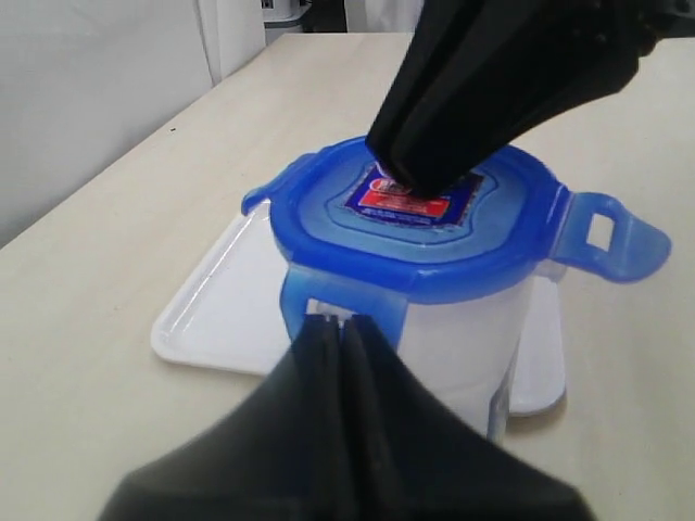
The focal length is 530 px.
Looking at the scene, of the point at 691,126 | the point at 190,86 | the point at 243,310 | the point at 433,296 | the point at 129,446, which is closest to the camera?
the point at 433,296

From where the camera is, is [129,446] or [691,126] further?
[691,126]

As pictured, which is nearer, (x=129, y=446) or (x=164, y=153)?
(x=129, y=446)

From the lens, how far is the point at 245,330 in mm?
363

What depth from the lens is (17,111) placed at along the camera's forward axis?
497 millimetres

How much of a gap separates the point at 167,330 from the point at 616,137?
0.46 meters

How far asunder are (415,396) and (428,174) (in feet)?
0.22

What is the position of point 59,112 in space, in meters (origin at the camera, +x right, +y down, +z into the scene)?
(-0.287, -0.125, 0.541)

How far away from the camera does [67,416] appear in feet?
1.05

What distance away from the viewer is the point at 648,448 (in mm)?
267

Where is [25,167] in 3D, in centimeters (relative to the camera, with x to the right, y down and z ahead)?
(-30.3, -6.5, 51.2)

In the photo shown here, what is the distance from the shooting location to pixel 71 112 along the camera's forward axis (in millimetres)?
555

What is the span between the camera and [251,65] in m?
0.86

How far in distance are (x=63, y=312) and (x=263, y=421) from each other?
0.39 meters

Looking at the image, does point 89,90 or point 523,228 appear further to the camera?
point 89,90

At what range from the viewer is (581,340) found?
1.073ft

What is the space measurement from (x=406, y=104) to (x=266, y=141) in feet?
1.64

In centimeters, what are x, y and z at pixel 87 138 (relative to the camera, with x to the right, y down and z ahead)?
(-27.7, -10.5, 57.9)

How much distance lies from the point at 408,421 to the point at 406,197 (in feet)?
0.26

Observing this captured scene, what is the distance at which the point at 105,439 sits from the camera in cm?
30.5

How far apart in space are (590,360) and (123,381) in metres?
0.28

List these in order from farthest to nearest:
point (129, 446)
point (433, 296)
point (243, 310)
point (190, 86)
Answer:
point (190, 86) > point (243, 310) > point (129, 446) > point (433, 296)

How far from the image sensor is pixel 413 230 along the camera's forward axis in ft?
0.42
